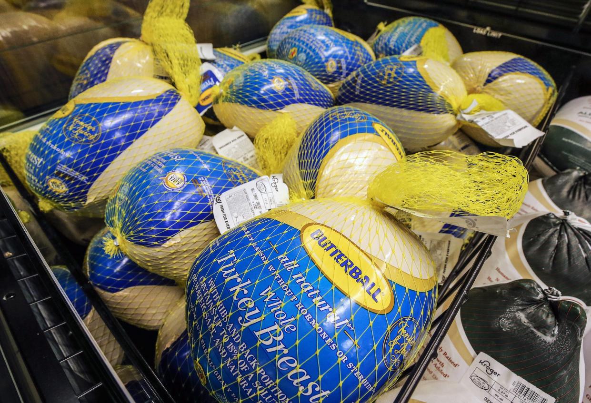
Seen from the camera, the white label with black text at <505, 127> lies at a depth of 61.1 centimetres.
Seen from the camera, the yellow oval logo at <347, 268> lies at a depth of 36.0 centimetres.
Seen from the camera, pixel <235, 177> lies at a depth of 51.6 centimetres.
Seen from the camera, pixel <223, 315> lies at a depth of 35.7 centimetres.
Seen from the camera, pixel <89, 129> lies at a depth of 54.1 centimetres.
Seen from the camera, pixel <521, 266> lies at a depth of 56.2 centimetres.
